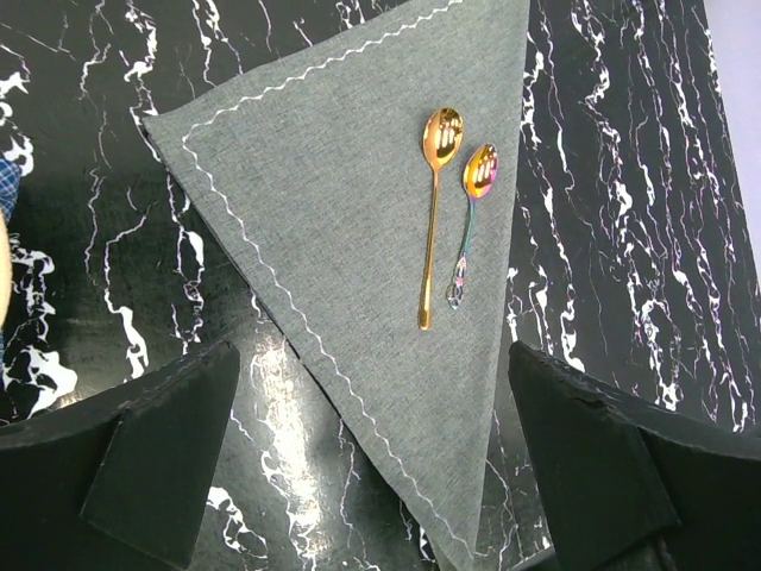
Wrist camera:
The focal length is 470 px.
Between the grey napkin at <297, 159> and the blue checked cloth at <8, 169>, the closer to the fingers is the blue checked cloth.
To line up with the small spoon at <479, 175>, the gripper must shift right.
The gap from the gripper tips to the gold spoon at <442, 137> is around 331 mm.
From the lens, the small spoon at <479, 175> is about 456 mm away.
